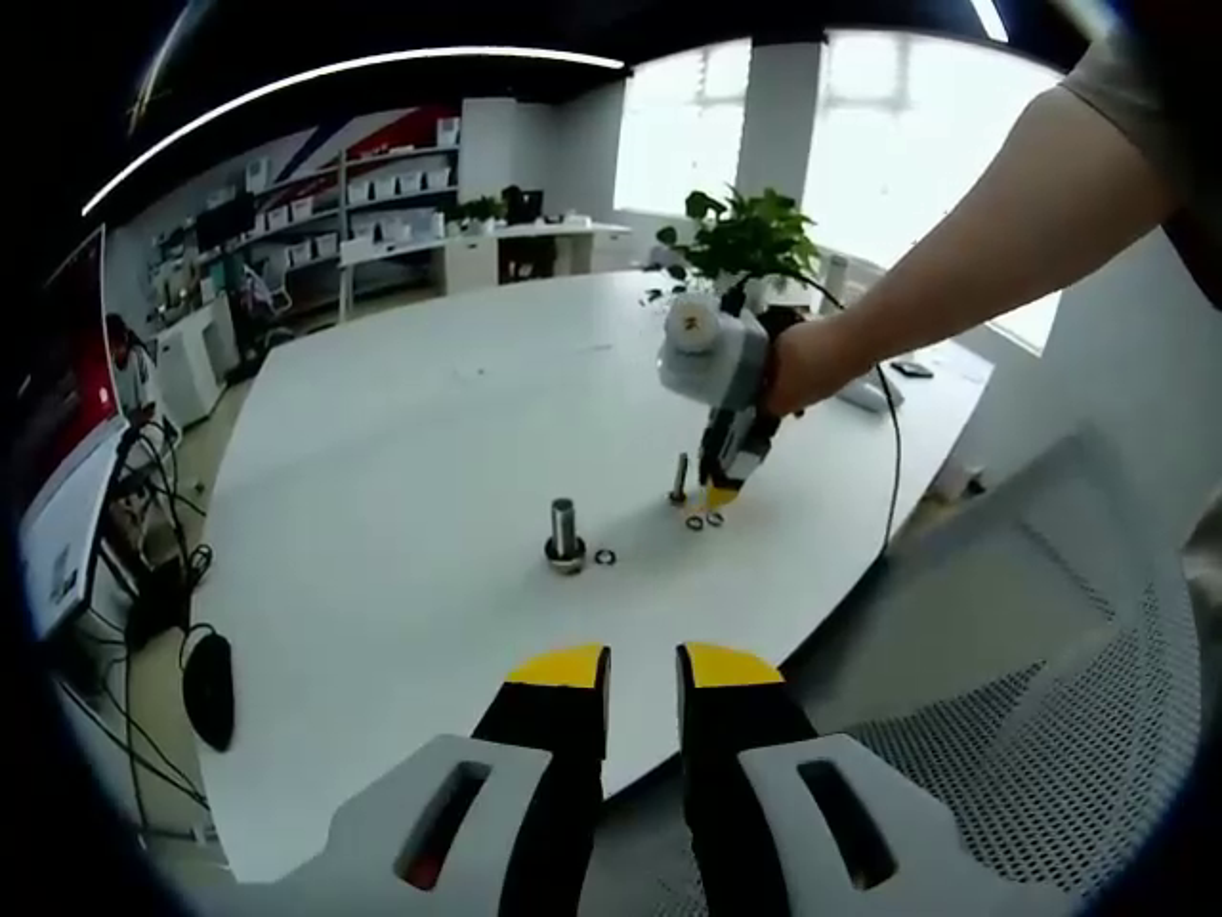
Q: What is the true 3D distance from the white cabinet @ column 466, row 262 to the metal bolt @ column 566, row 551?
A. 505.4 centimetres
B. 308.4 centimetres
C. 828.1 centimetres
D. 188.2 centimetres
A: B
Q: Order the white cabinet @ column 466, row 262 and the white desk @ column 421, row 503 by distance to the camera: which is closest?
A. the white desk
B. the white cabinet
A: A
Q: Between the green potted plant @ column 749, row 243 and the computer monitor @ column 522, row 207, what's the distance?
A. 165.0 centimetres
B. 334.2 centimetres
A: B
